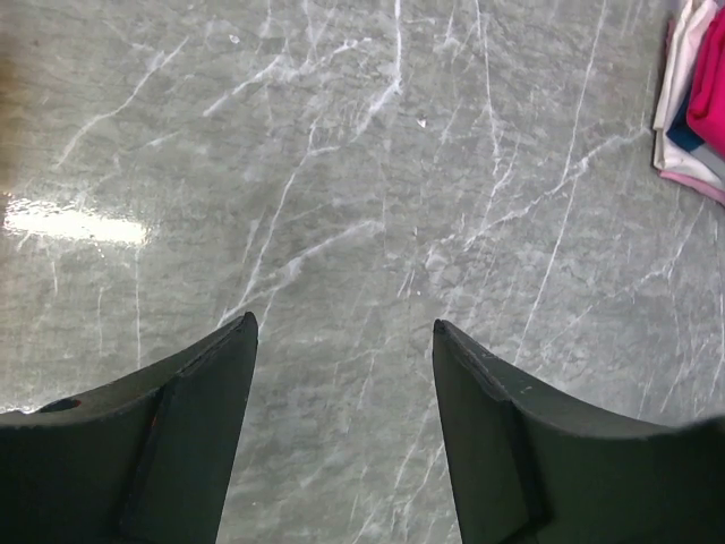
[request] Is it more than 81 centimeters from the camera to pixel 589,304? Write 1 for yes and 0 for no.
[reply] 0
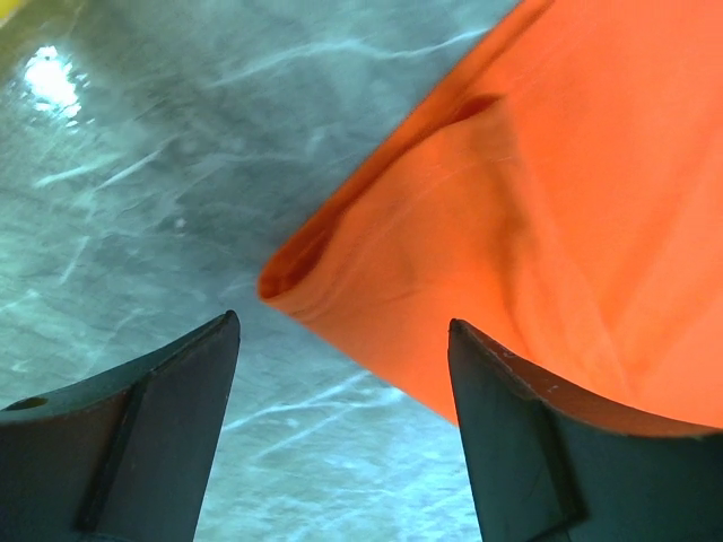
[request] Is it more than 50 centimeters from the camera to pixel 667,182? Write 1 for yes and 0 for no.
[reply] 0
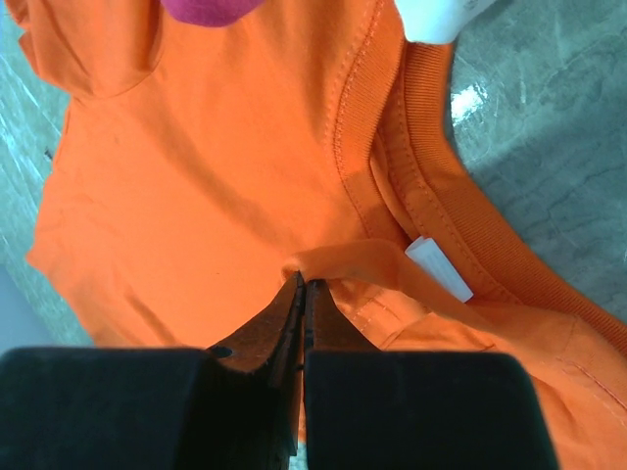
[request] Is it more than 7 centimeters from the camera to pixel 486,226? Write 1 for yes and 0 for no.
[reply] 1
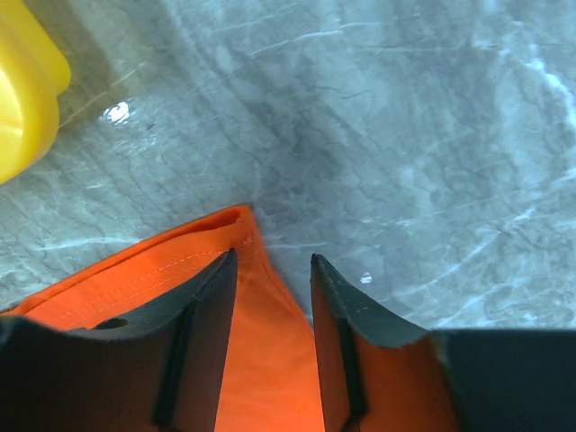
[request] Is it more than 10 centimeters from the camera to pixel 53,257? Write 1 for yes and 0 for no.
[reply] 1
